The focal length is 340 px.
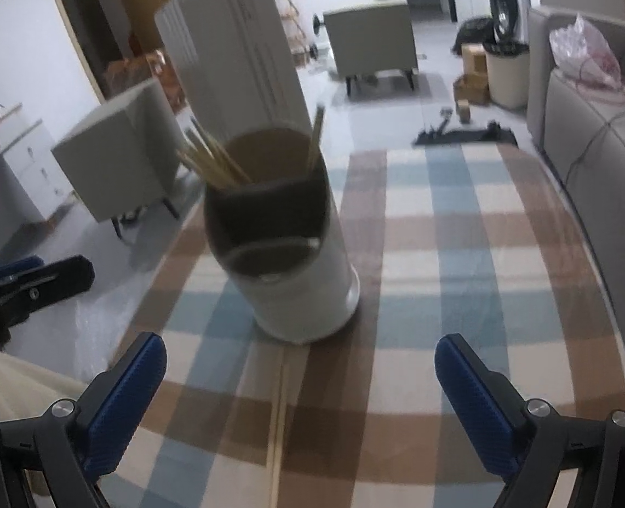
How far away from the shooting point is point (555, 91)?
70.6cm

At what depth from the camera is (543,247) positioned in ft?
1.090

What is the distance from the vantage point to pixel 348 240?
420 mm

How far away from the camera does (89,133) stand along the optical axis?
2.935ft

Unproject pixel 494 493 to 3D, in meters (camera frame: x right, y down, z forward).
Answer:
(0.143, 0.189, 0.186)

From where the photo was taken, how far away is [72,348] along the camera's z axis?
855 millimetres

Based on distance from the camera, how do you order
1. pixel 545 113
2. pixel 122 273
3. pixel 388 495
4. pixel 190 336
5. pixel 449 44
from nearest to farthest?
1. pixel 388 495
2. pixel 190 336
3. pixel 545 113
4. pixel 122 273
5. pixel 449 44

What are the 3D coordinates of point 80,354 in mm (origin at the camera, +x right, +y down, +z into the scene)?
(-714, 320, 832)

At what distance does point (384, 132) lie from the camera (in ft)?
4.310

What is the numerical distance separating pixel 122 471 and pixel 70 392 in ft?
0.540

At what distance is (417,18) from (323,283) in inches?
166.03

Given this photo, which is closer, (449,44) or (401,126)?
(401,126)

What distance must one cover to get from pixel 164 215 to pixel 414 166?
1.072 meters

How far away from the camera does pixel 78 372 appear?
0.785m

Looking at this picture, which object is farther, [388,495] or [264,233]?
[264,233]

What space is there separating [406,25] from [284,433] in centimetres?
170.7

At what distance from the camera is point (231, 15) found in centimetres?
76.5

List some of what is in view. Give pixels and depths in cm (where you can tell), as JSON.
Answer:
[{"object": "grey sofa", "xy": [623, 166]}, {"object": "white suitcase", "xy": [238, 45], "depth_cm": 83.3}, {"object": "dark insert", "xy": [287, 254], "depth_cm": 27.1}, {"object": "checked tablecloth", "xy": [431, 297], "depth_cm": 33.3}]
